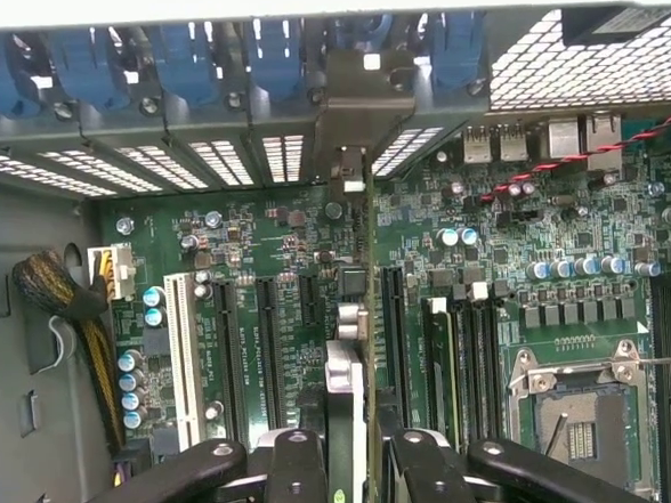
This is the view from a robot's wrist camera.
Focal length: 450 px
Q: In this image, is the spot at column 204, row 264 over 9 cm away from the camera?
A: Yes
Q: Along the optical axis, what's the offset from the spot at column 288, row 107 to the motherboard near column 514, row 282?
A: Approx. 12 cm
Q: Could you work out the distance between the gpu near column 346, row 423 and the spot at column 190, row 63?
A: Approx. 10 cm
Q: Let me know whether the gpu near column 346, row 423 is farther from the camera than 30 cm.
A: No
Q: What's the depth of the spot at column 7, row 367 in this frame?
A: Approx. 15 cm
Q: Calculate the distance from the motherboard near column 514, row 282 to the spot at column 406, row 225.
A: Approx. 6 cm
